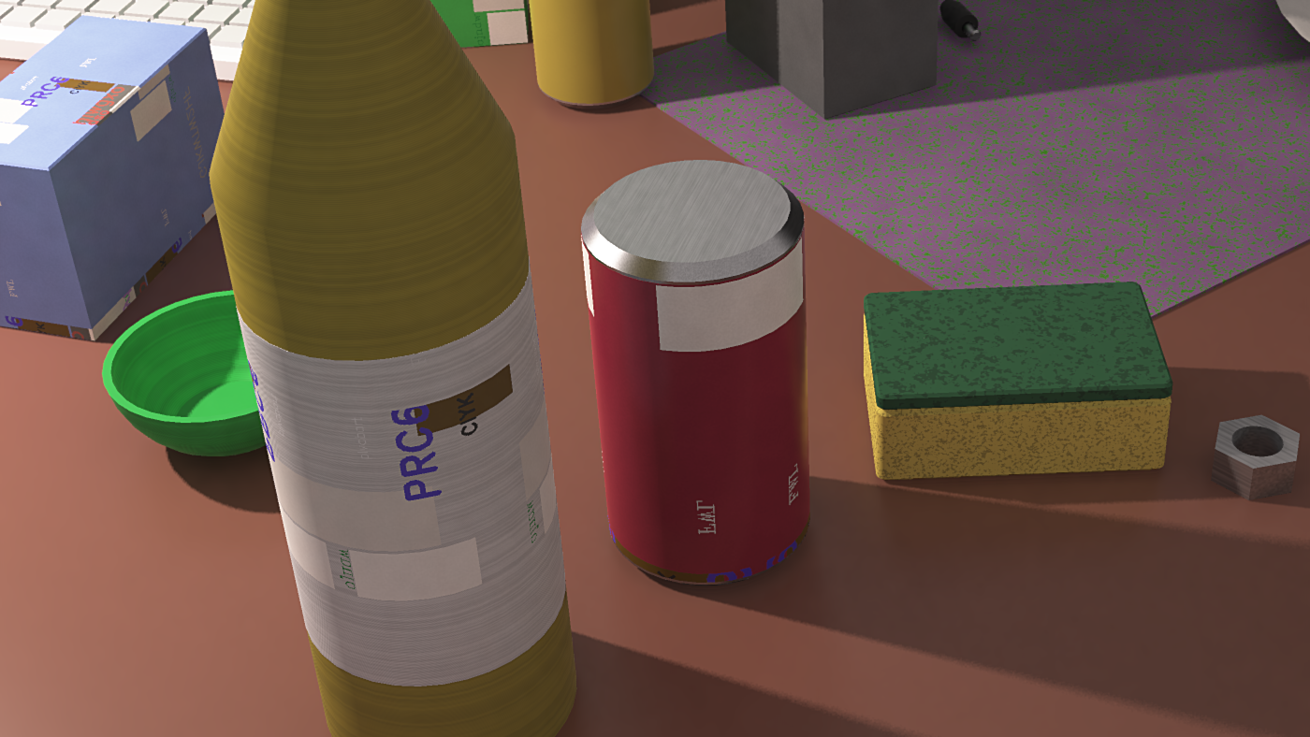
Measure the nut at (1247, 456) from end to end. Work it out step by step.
Actual span ≈ 2.5 cm
Opposite edges: (1214, 452), (1295, 463)
Apparent span = sqrt((1295 - 1214)^2 + (463 - 452)^2) = 82 px
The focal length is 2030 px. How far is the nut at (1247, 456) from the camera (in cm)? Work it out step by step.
Depth = focal length * actual span / apparent span = 2030 * 2.5 / 82 = 61.9 cm
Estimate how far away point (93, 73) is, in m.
0.794
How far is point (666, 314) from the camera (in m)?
0.579
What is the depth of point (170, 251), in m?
0.820
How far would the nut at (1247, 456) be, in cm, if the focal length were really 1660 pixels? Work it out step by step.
Depth = focal length * actual span / apparent span = 1660 * 2.5 / 82 = 50.6 cm
